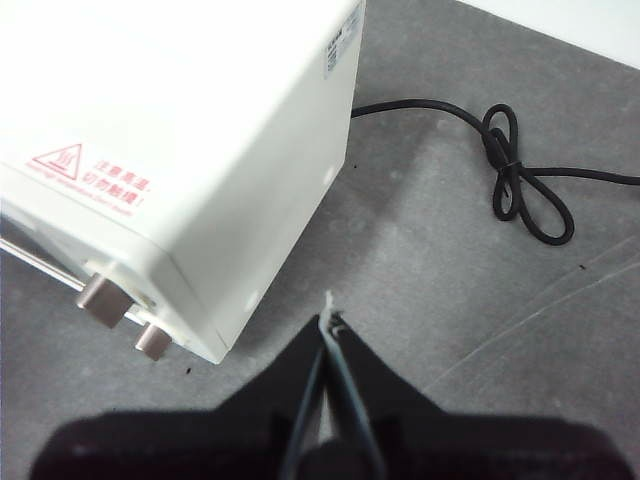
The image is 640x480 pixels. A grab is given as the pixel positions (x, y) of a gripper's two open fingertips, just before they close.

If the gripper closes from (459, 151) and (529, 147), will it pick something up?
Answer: Yes

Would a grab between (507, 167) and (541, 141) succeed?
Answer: No

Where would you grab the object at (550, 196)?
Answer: [[472, 169], [523, 136]]

